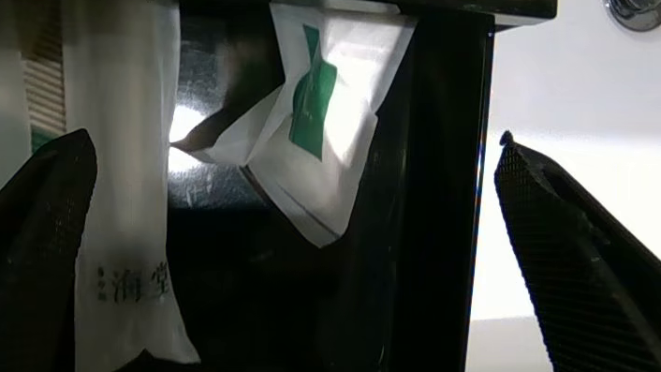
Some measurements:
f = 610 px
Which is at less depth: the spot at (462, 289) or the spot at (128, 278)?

spot at (128, 278)

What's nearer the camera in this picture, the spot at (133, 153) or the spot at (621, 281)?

spot at (621, 281)

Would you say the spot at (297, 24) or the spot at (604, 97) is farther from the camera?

spot at (604, 97)

